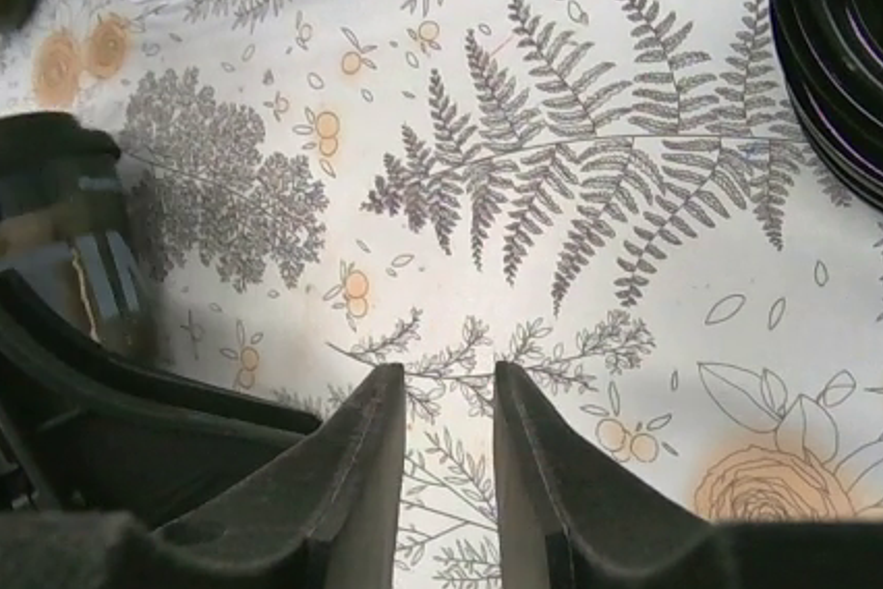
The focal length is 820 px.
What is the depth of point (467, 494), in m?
0.266
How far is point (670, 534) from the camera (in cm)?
7.4
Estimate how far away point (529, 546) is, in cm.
8.6
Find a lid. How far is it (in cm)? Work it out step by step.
Position in the image: (19, 144)
Edges: (3, 119), (15, 174)
Apparent size = sqrt((15 - 3)**2 + (174 - 119)**2) = 56 px
Physical size ~ 2.1 cm
Depth = focal length * physical size / apparent size = 820 * 2.1 / 56 = 30.8 cm
